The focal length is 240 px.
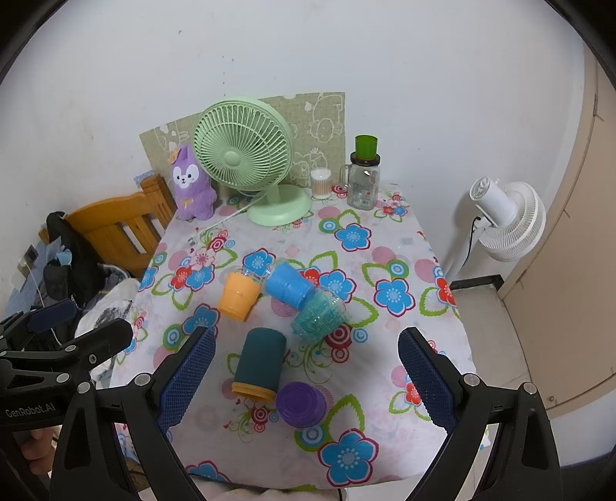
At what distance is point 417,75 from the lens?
424 millimetres

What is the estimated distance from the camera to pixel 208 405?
31.6 cm

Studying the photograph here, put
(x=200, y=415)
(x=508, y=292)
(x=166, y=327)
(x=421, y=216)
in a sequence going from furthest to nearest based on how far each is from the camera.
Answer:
(x=508, y=292) → (x=421, y=216) → (x=166, y=327) → (x=200, y=415)

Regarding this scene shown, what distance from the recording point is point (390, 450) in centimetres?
24.8

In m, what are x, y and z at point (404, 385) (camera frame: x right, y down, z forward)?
(0.153, 0.191, 0.313)

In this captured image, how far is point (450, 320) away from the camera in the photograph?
0.374 metres

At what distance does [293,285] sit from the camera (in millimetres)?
395

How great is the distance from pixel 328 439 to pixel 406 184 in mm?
724

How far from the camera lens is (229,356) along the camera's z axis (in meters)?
0.375

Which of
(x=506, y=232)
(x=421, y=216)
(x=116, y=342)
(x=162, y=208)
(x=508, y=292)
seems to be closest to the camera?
(x=116, y=342)

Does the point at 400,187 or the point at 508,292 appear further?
the point at 508,292

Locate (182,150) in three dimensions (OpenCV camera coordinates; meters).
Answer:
(-0.346, -0.316, 0.544)

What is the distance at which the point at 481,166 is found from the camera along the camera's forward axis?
61.7cm

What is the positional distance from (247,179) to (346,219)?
260 millimetres

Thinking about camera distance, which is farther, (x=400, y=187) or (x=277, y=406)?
(x=400, y=187)

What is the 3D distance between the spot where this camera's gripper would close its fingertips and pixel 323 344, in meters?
0.268

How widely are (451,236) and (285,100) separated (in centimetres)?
82.0

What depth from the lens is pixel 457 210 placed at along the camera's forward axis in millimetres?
765

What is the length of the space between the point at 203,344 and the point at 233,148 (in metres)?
0.387

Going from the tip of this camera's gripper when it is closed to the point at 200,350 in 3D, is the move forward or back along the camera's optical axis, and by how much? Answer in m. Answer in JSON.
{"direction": "back", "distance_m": 0.033}

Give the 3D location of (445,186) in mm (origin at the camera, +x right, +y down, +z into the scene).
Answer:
(484, -269, 691)

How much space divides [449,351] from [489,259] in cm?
104.9

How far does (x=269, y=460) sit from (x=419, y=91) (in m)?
0.860

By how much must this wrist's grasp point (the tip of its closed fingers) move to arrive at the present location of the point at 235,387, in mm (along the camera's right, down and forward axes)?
(-99, 136, 159)

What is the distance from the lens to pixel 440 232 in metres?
0.849

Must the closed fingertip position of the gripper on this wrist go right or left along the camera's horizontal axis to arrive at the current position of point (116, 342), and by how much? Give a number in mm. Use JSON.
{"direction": "left", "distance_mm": 110}

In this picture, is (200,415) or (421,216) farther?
(421,216)
